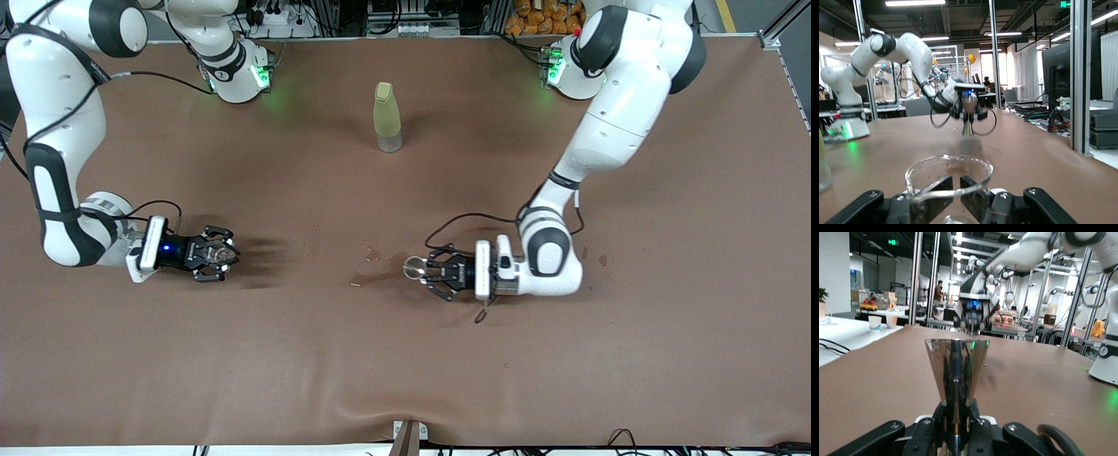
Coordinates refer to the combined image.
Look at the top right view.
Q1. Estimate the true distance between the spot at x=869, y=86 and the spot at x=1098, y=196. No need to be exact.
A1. approximately 1721 millimeters

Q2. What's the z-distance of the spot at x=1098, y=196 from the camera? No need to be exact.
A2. approximately 363 millimeters

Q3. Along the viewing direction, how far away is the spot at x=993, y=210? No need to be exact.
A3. approximately 103 millimeters

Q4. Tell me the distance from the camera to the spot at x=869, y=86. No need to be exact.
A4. approximately 1587 millimeters

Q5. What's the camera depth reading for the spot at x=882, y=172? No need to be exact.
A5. approximately 558 millimeters

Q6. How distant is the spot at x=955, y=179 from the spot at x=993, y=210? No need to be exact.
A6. approximately 44 millimeters

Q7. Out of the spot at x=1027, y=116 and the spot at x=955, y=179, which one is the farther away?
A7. the spot at x=1027, y=116

